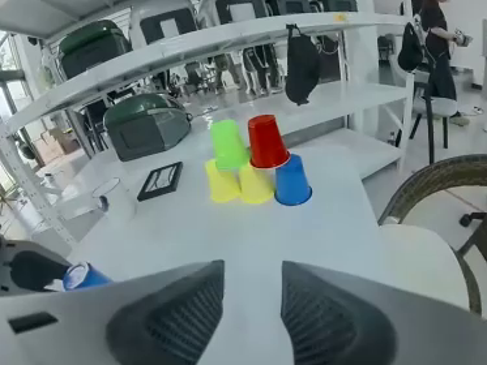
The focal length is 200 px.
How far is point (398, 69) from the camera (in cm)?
111.0
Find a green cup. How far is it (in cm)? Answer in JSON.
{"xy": [227, 142], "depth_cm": 34.5}
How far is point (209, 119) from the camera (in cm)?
107.0
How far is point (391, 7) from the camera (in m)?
3.125
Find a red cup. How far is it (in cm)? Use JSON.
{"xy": [267, 140], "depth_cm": 31.7}
